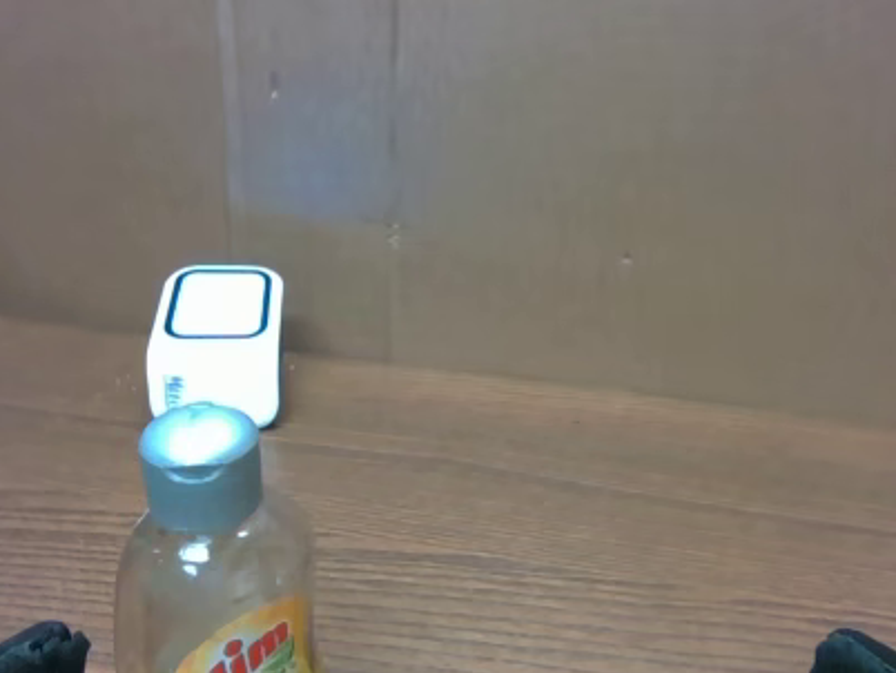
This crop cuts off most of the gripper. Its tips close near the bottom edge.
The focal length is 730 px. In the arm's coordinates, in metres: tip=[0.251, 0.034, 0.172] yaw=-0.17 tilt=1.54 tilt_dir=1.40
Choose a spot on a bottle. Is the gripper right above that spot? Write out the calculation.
Bottle: pixel (217, 660)
Going straight down, the gripper lands: below the picture
Offset right in the picture: about -0.066 m
Offset up in the picture: about 0.080 m
Picture right, in the arm's axes = (cos(yaw), sin(yaw)) = (cos(-0.17), sin(-0.17)) = (0.986, -0.169)
Picture up, in the arm's axes = (-sin(yaw), cos(yaw)) = (0.169, 0.986)
Move = offset right * picture right + offset up * picture up = -0.066 * (0.986, -0.169) + 0.080 * (0.169, 0.986) = (-0.052, 0.090) m
Goal = tip + move = (0.251, 0.034) + (-0.052, 0.090) = (0.199, 0.124) m
Distance to move = sqrt((-0.052)^2 + 0.090^2) = 0.104 m
Lined up (within 0.02 m)? 0.104 >= 0.02, so no
